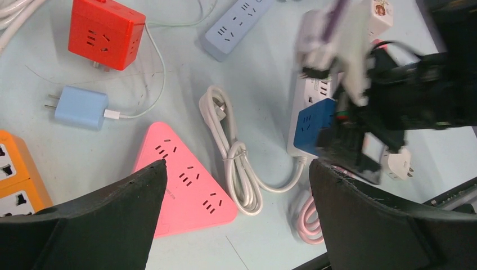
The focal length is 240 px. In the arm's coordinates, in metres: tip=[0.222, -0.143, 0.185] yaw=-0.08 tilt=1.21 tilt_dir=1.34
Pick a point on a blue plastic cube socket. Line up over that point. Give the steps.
Blue plastic cube socket: pixel (81, 106)
Where the gripper would land: (192, 187)
Gap right in the picture ≈ -0.126 m
Gap up in the picture ≈ 0.084 m
Picture right, in the arm's axes = (cos(yaw), sin(yaw)) = (cos(-0.08), sin(-0.08)) = (0.997, -0.080)
Picture up, in the arm's axes = (-sin(yaw), cos(yaw)) = (0.080, 0.997)
Move = gap right · picture right + gap up · picture up = -0.126 · (0.997, -0.080) + 0.084 · (0.080, 0.997) = (-0.119, 0.094) m
Target = tip + move = (0.222, -0.143) + (-0.119, 0.094) = (0.103, -0.049) m
Length of the move = √((-0.119)² + 0.094²) = 0.152 m
Already lined up (within 0.02 m)? 0.152 ≥ 0.02, so no
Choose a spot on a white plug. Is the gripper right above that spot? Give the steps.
White plug: pixel (395, 161)
Where the gripper would land: (192, 187)
Gap right in the picture ≈ 0.378 m
Gap up in the picture ≈ 0.060 m
Picture right, in the arm's axes = (cos(yaw), sin(yaw)) = (cos(-0.08), sin(-0.08)) = (0.997, -0.080)
Picture up, in the arm's axes = (-sin(yaw), cos(yaw)) = (0.080, 0.997)
Move = gap right · picture right + gap up · picture up = 0.378 · (0.997, -0.080) + 0.060 · (0.080, 0.997) = (0.382, 0.030) m
Target = tip + move = (0.222, -0.143) + (0.382, 0.030) = (0.604, -0.113) m
Length of the move = √(0.382² + 0.030²) = 0.383 m
Lined up (within 0.02 m)? 0.383 ≥ 0.02, so no
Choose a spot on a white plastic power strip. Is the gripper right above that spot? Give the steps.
White plastic power strip: pixel (313, 88)
Where the gripper would land: (192, 187)
Gap right in the picture ≈ 0.190 m
Gap up in the picture ≈ 0.166 m
Picture right, in the arm's axes = (cos(yaw), sin(yaw)) = (cos(-0.08), sin(-0.08)) = (0.997, -0.080)
Picture up, in the arm's axes = (-sin(yaw), cos(yaw)) = (0.080, 0.997)
Move = gap right · picture right + gap up · picture up = 0.190 · (0.997, -0.080) + 0.166 · (0.080, 0.997) = (0.203, 0.150) m
Target = tip + move = (0.222, -0.143) + (0.203, 0.150) = (0.425, 0.007) m
Length of the move = √(0.203² + 0.150²) = 0.252 m
Lined up (within 0.02 m)? 0.252 ≥ 0.02, so no
